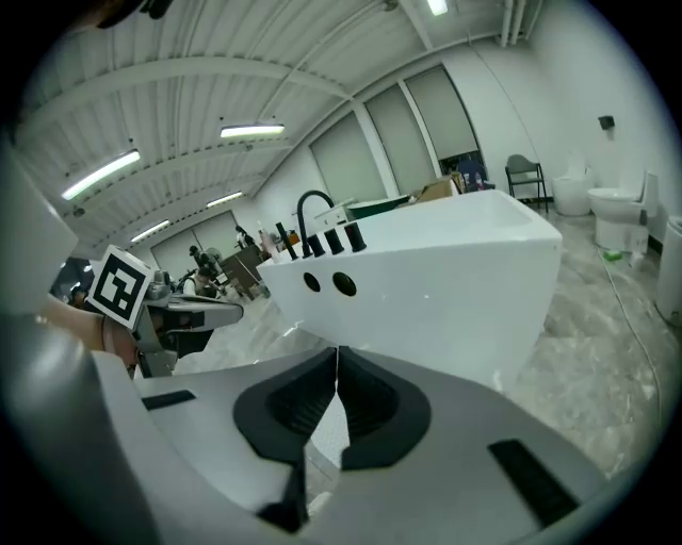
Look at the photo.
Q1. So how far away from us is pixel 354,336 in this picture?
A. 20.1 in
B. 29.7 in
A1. B

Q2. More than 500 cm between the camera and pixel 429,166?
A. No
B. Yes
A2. A

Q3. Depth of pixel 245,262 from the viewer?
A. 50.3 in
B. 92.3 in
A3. B

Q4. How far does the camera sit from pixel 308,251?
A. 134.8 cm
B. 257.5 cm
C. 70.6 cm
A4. C

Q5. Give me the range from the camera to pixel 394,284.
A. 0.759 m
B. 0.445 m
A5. B

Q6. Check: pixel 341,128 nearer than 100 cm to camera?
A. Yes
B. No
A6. B

